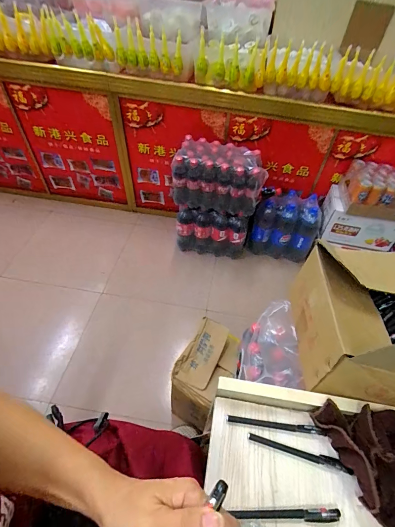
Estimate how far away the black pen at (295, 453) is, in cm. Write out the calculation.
Edges: (248, 436), (351, 469)
Actual size parallel to the image plane: about 14.9 cm
Apparent size = sqrt((351 - 248)^2 + (469 - 436)^2) = 108 px
Focal length: about 290 px
Distance = focal length * actual size / apparent size = 290 * 14.9 / 108 = 40.0 cm
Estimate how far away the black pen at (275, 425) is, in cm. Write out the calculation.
Edges: (226, 419), (324, 431)
Actual size parallel to the image plane: about 14.1 cm
Apparent size = sqrt((324 - 226)^2 + (431 - 419)^2) = 99 px
Distance = focal length * actual size / apparent size = 290 * 14.1 / 99 = 41.3 cm
